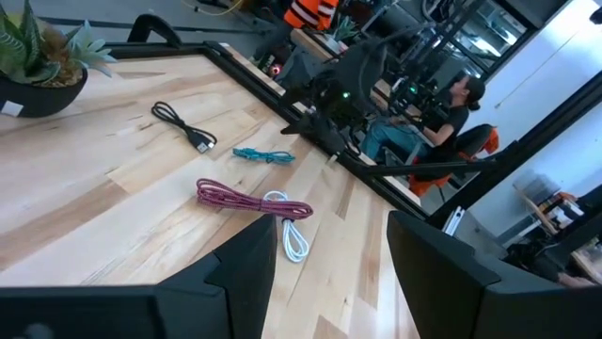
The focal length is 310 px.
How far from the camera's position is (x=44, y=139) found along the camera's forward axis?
0.324 m

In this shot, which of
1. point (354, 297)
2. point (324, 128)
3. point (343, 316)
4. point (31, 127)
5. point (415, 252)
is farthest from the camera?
point (324, 128)

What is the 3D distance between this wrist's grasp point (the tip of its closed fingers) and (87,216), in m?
0.289

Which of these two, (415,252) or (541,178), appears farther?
(541,178)

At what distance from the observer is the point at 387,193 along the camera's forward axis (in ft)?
2.528

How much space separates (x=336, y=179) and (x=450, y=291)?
0.623 m

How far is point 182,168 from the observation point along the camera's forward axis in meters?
0.421

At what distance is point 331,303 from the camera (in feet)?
1.331

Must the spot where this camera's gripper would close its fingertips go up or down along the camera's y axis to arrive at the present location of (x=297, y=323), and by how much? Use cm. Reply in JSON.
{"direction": "down", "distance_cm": 15.6}

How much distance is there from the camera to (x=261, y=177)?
0.520 m

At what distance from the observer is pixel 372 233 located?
24.12 inches

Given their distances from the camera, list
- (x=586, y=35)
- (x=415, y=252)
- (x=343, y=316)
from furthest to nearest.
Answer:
(x=586, y=35), (x=343, y=316), (x=415, y=252)

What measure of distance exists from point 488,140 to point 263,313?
200.1 cm

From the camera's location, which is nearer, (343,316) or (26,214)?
(26,214)

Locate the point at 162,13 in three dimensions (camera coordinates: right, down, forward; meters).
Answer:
(-1.374, -1.536, 2.921)

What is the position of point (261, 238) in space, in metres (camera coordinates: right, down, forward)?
(-0.011, 0.018, 0.081)

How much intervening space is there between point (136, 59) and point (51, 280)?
1.416 feet

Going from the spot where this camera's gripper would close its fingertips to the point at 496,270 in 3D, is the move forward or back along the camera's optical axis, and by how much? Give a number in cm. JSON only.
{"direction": "back", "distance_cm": 4.6}

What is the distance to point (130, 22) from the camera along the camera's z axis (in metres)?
2.419

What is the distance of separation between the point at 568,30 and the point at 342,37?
3.017 m

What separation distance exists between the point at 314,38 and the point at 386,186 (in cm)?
153.7

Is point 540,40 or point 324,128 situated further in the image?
point 540,40

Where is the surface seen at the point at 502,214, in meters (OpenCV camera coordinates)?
(2.439, 0.512, 3.710)

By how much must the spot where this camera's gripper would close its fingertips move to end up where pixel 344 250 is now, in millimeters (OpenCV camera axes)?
(58, 112, 405)

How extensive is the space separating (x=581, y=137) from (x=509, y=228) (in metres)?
1.255

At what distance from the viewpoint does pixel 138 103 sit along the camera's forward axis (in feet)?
1.516

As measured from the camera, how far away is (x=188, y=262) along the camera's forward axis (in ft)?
1.061
